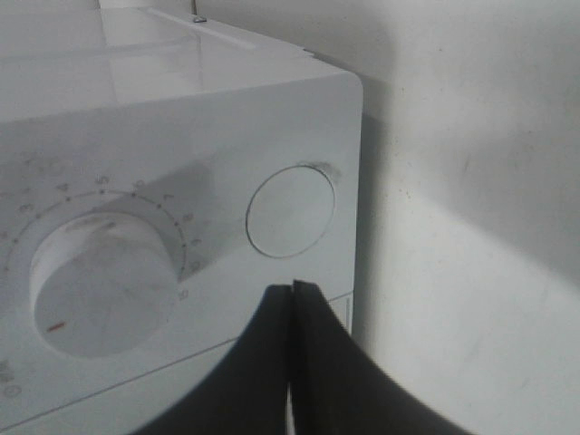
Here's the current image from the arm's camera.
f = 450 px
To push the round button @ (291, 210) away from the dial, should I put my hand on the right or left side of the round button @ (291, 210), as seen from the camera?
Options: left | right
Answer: left
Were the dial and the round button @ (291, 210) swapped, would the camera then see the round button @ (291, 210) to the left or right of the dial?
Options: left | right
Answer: left
